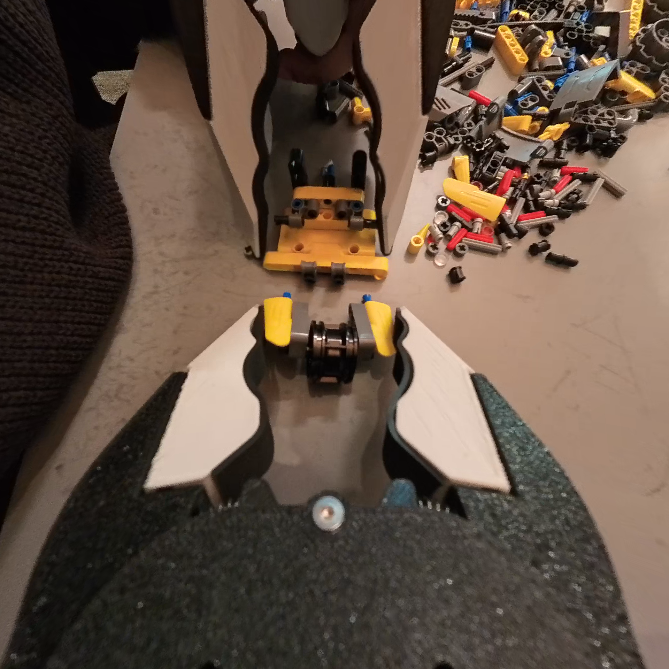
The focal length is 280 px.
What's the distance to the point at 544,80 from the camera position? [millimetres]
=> 196
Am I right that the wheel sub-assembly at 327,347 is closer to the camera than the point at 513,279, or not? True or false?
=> true
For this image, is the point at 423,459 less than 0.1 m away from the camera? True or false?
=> true
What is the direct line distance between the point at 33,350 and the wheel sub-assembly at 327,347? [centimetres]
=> 12.6
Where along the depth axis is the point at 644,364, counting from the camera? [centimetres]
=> 15.3
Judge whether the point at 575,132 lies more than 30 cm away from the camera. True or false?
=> false
